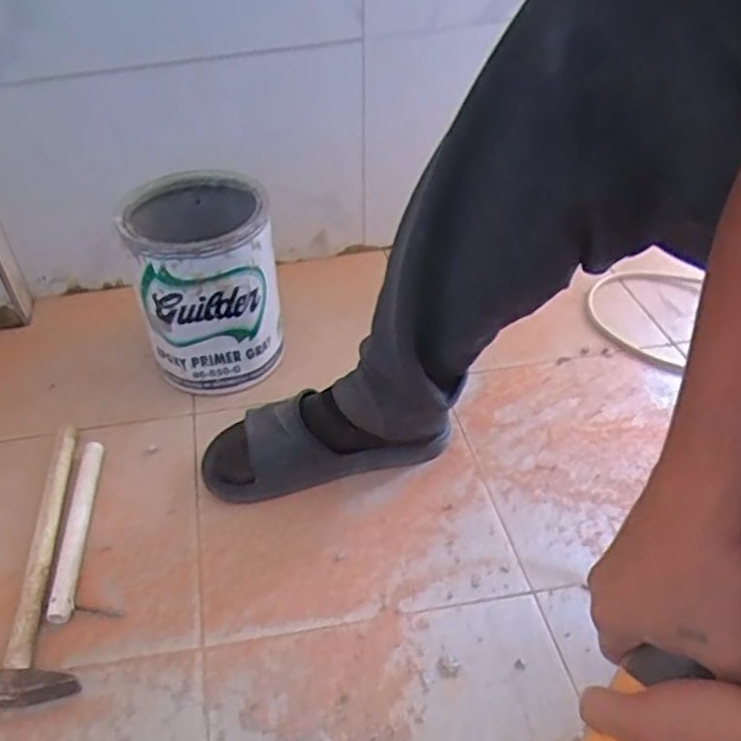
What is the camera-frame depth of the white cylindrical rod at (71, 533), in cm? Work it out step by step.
Edges: (96, 441), (57, 625)
Physical span across the line of sight ≈ 18.7 cm
Apparent span = √((96 − 57)² + (625 − 441)²) = 188 px
Focal length ≈ 660 px
Distance = focal length × physical span / apparent span = 660 × 18.7 / 188 = 65.6 cm
